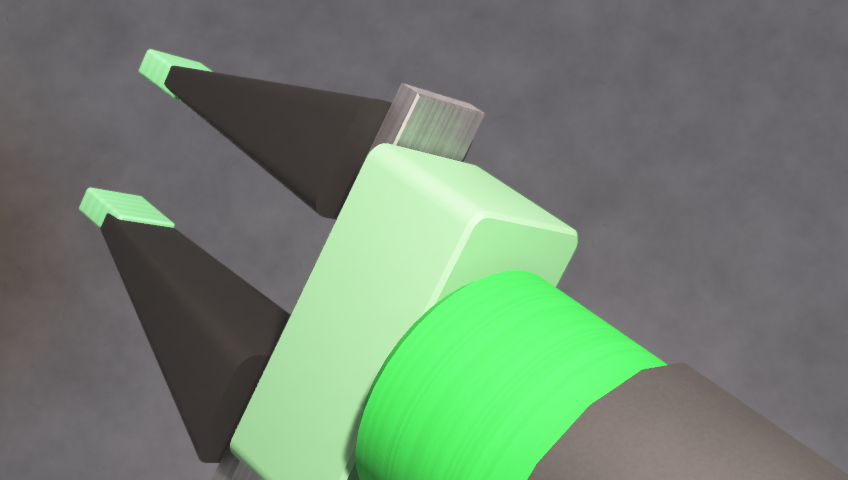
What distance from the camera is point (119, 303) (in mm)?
1461

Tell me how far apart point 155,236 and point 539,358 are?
12.8 centimetres

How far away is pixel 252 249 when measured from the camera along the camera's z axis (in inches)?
58.18

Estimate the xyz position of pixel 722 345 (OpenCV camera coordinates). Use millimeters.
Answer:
(295, 104, 1448)

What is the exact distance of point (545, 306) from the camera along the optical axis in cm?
28.0

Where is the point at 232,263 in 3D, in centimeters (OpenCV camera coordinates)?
(-19.3, 2.4, 147.4)

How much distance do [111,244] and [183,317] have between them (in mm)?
39

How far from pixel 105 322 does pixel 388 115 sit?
119.6 cm

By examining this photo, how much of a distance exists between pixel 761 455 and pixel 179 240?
0.561 ft

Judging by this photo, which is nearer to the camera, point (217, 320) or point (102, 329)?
point (217, 320)

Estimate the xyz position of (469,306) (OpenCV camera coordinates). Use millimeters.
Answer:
(9, 13, 279)

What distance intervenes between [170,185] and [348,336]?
48.41 inches

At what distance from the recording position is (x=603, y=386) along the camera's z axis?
0.262 meters

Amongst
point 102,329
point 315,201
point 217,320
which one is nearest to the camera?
point 315,201

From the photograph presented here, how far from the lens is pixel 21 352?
4.747ft

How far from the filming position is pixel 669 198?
149.3 cm

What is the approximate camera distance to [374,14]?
5.101 ft

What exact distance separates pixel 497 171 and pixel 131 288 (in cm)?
116.6

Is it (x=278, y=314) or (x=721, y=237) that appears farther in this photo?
(x=721, y=237)

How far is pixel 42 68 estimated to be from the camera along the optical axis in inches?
60.51

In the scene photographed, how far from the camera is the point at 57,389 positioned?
143.6 cm

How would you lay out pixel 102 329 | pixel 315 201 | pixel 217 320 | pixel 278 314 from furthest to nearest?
pixel 102 329 → pixel 278 314 → pixel 217 320 → pixel 315 201

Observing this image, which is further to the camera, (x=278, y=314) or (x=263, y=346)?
(x=278, y=314)
